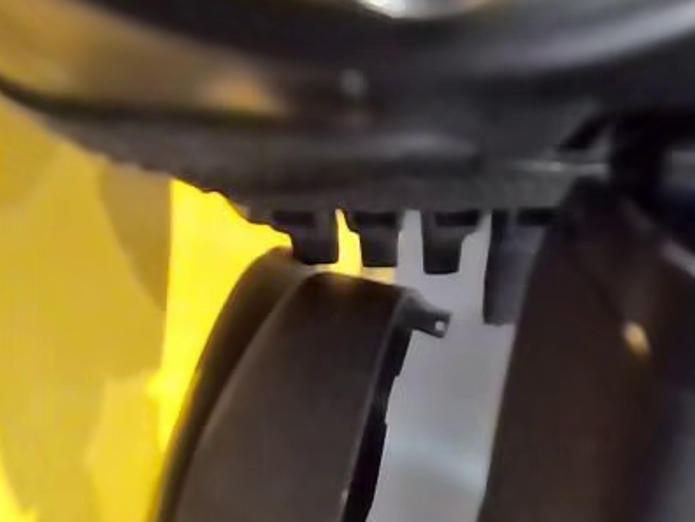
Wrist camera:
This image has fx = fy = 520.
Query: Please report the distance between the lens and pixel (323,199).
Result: The camera is 75 mm from pixel (323,199).
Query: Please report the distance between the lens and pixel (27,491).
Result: The camera is 93 mm from pixel (27,491).
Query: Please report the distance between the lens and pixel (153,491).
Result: The camera is 124 mm from pixel (153,491).
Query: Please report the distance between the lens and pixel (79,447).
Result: The camera is 104 mm from pixel (79,447).
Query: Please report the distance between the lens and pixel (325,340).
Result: The camera is 140 mm from pixel (325,340).
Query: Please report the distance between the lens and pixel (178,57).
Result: The camera is 49 mm from pixel (178,57).
